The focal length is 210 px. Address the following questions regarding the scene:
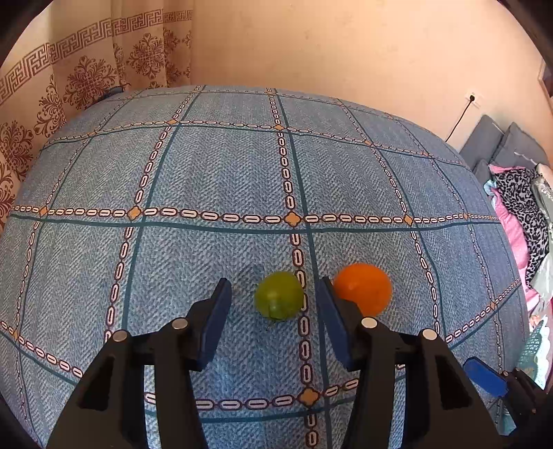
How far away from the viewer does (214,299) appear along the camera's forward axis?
0.092m

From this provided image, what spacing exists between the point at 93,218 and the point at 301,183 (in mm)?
187

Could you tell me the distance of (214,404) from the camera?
0.287 ft

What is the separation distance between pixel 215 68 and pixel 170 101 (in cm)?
71.2

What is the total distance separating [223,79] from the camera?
0.770 metres

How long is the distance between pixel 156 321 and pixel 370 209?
0.196 meters

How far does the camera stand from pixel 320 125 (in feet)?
0.849

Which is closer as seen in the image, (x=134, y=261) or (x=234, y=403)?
(x=234, y=403)

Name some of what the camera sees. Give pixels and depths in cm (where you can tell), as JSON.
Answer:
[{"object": "tabletop", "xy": [214, 179], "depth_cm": 17.2}, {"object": "patterned curtain", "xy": [86, 69]}, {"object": "orange fruit", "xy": [363, 288], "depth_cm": 11.6}, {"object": "green fruit", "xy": [279, 299], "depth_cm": 10.9}]

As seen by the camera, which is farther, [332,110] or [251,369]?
[332,110]

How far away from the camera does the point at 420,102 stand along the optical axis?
2.585 feet

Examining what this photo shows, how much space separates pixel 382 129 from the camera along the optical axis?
0.297 meters

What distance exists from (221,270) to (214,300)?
0.045m

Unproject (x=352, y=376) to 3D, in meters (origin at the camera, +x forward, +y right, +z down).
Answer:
(0.108, 0.051, 0.097)

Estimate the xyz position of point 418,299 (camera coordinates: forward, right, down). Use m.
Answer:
(0.143, 0.122, 0.060)

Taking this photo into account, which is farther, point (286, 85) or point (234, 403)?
point (286, 85)

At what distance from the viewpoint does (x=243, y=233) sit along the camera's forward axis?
0.152 m

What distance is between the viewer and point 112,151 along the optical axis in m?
0.170
